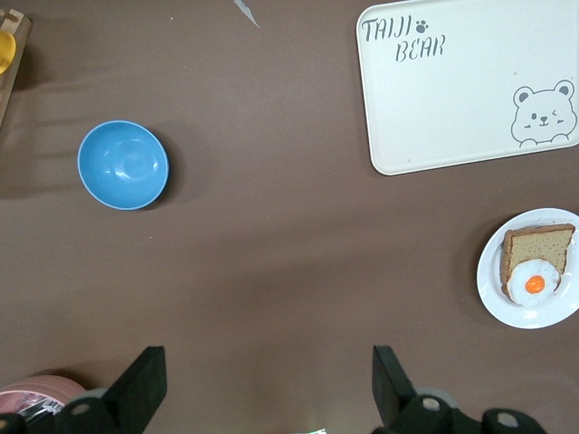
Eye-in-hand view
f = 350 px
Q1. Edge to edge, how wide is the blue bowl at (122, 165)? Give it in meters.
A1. That'd be about 0.136 meters.

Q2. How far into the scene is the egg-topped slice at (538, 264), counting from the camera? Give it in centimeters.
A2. It's about 59.8 centimeters away.

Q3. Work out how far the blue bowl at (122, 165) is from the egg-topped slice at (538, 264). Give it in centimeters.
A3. roughly 72.0 centimeters

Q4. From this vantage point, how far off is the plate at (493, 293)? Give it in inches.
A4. Close to 24.8 inches.

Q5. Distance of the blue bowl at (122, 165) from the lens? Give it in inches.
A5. Around 22.3 inches.

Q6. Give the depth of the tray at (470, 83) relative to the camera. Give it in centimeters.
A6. Around 57.3 centimeters.

